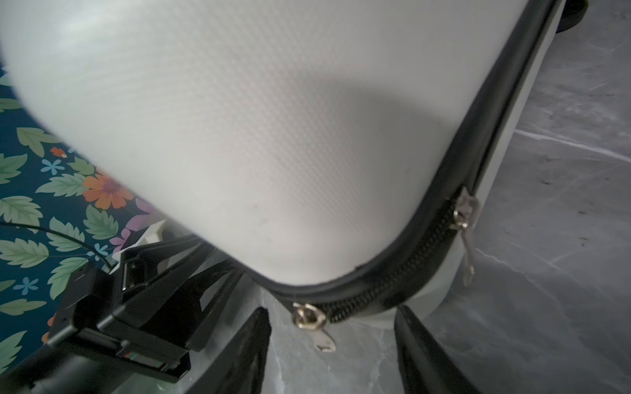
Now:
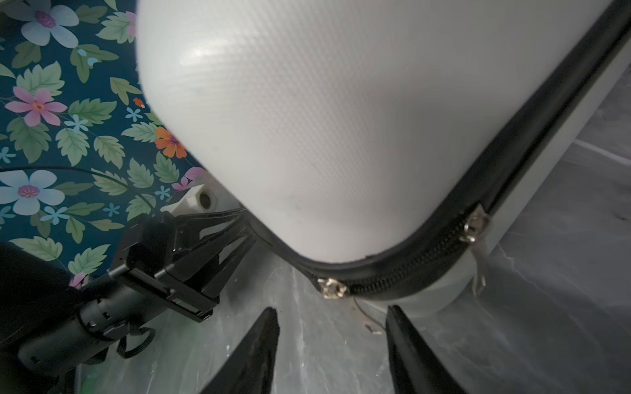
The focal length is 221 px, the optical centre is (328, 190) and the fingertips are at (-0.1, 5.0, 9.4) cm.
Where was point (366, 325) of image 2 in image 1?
[351, 343]
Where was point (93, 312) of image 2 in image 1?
out of view
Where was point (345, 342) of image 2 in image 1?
[329, 368]
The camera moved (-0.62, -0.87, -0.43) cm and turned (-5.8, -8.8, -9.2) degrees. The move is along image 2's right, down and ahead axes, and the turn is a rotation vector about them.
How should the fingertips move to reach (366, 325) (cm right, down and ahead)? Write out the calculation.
Same point in image 1: (351, 343)
Lens distortion: small
With the camera's turn undone = (351, 343) rotated by (5.8, 8.8, 9.2) degrees = (361, 319)
Shift in y = 319 − 325 = -6 px, too small to triangulate
Depth by eye ≈ 17.5 cm
Right of the camera ≈ 3.0 cm
Down from the camera ≈ 10.1 cm
Offset = (right, down, depth) − fingertips = (3.0, 10.1, 17.5) − (-0.1, 5.0, 9.4) = (3.1, 5.1, 8.1) cm
Between the fingers? no
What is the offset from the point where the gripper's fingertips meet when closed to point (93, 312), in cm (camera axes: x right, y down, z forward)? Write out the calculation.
Same point in image 1: out of view, so can't triangulate
Depth by eye ≈ 19.1 cm
Right of the camera ≈ -20.5 cm
Down from the camera ≈ 10.0 cm
Offset = (right, down, depth) − fingertips = (-20.5, 10.0, 19.1) − (-0.1, 5.0, 9.4) = (-20.4, 5.0, 9.7) cm
Between the fingers? no
